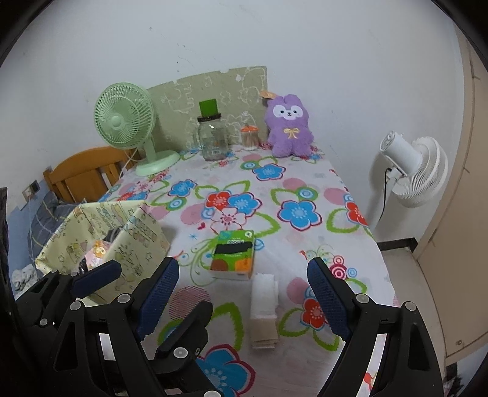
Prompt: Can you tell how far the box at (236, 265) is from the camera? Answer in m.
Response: 0.233 metres

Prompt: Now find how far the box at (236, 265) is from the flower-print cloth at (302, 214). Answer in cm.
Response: 16.0 centimetres

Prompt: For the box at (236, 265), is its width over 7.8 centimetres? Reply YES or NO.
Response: NO

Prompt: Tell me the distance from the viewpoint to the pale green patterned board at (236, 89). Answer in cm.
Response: 54.1 centimetres

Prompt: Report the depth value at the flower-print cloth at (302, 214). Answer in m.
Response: 0.325 metres

